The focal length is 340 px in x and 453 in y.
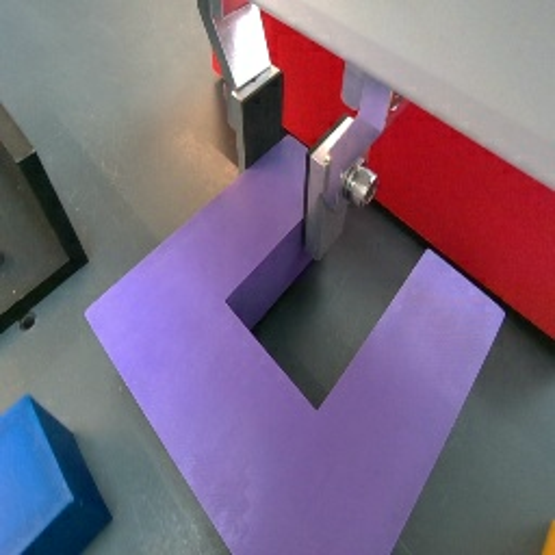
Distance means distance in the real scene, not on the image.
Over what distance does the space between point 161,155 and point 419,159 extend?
136 mm

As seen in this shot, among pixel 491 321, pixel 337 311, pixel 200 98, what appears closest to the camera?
pixel 491 321

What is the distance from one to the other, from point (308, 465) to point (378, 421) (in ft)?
0.08

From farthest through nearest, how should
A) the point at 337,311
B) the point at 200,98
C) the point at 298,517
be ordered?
the point at 200,98
the point at 337,311
the point at 298,517

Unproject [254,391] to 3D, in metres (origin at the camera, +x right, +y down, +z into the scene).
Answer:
(-0.005, 0.028, 0.109)

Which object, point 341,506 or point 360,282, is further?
point 360,282

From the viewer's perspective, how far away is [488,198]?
135 mm

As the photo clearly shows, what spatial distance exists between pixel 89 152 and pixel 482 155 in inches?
7.71

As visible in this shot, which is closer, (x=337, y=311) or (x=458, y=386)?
(x=458, y=386)

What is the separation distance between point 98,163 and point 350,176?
5.59 inches

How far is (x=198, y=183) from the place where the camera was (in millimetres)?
184

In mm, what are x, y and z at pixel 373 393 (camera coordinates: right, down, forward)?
(33, 28, 109)

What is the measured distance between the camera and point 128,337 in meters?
0.12

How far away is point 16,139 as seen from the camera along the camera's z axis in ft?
0.40

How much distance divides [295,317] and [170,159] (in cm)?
10.2

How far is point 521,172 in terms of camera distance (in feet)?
0.40

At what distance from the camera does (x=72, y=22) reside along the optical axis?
0.832 ft

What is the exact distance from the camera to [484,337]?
0.12 meters

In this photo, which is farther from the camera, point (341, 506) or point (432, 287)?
point (432, 287)

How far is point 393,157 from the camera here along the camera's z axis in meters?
0.16

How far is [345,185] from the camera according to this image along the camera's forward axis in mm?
126

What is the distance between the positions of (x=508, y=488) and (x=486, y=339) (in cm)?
4.2

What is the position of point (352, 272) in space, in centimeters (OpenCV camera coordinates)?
(3.8, -0.2, 16.1)
